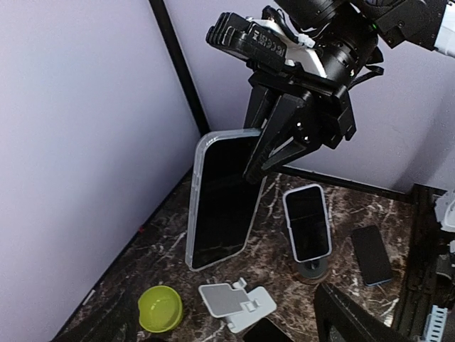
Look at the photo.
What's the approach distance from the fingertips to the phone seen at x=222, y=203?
0.12 meters
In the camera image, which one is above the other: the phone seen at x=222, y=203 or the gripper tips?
the phone seen at x=222, y=203
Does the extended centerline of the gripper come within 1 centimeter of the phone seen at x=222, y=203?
no
